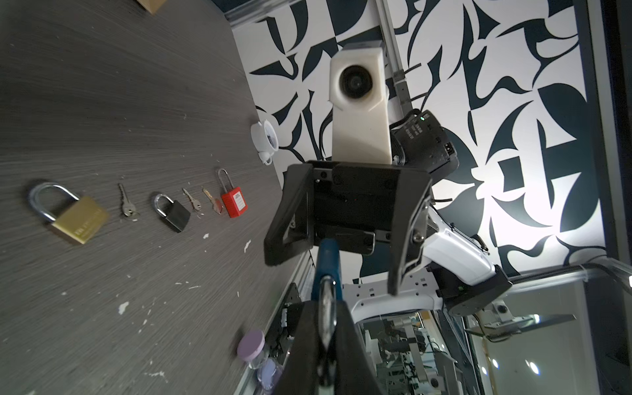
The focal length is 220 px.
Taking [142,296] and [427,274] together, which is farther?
[427,274]

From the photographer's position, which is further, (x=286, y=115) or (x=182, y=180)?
(x=286, y=115)

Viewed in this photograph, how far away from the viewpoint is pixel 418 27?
649mm

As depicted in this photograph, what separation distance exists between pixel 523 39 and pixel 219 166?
0.865 metres

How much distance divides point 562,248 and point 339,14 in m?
0.976

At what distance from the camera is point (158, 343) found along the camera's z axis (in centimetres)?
24.3

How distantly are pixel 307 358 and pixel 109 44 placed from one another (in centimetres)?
39.8

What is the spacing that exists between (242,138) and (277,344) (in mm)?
438

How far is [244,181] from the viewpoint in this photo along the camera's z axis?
50.4cm

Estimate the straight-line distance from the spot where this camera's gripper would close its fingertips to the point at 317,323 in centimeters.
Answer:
1.9

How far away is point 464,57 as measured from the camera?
0.647 metres

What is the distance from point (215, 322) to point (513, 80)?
91.1 centimetres

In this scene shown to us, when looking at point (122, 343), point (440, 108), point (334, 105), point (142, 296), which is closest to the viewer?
point (334, 105)

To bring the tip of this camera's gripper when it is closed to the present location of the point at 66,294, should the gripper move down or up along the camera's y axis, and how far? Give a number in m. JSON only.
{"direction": "down", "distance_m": 0.031}

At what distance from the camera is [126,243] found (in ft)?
0.776

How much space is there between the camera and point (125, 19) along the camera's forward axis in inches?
12.02

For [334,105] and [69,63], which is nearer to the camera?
[334,105]

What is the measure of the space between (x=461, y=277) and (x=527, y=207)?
0.525m

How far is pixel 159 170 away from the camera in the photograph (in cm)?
29.8

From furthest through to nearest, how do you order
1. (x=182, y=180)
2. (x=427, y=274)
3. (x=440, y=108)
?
(x=440, y=108), (x=427, y=274), (x=182, y=180)

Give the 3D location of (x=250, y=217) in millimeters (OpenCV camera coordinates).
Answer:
(-163, 58, 489)

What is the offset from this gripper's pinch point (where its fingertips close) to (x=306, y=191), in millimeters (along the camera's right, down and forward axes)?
(-12, -50, 69)

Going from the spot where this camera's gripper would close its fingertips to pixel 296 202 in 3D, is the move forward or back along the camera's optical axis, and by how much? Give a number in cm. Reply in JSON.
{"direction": "forward", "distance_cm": 4.9}

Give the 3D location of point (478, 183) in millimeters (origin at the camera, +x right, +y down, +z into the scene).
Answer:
(487, -15, 698)

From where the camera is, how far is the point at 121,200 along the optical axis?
24.3 centimetres

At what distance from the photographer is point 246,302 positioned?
401 mm

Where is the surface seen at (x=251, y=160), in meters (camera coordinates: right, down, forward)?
(-0.184, -0.068, 0.567)
